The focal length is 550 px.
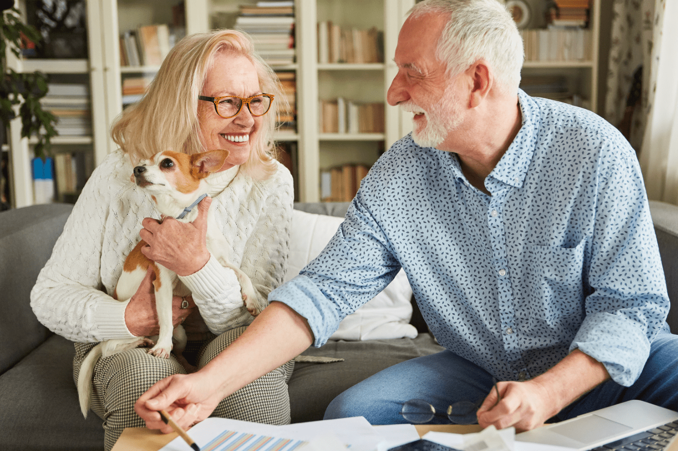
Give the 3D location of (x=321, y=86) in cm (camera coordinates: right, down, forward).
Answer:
(-10, -78, 307)

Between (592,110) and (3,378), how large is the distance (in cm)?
295

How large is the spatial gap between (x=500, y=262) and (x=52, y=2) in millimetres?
2892

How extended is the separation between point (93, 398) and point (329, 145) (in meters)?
2.18

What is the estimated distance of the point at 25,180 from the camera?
2.99 metres

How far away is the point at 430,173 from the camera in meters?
1.16

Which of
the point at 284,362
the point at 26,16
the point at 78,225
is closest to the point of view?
the point at 284,362

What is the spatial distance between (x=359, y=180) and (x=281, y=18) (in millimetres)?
992

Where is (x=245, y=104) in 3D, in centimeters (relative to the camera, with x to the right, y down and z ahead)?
(-20, -25, 115)

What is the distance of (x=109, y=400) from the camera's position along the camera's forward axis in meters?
1.02

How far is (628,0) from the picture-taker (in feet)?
9.25

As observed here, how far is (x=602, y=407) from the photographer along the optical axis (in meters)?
1.03

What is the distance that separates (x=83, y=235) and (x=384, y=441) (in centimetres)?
79

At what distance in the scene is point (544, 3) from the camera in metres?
3.03

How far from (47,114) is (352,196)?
1603mm

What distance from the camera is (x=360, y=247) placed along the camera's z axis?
3.61ft

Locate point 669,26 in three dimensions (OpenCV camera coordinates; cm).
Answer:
(127, -77, 211)

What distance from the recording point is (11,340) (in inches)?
58.1

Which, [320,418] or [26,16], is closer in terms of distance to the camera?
[320,418]

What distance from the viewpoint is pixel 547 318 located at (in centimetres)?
104

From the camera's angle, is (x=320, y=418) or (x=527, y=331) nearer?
(x=527, y=331)

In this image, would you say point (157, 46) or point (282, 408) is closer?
point (282, 408)

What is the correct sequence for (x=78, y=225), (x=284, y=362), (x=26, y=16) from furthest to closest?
(x=26, y=16) > (x=78, y=225) > (x=284, y=362)
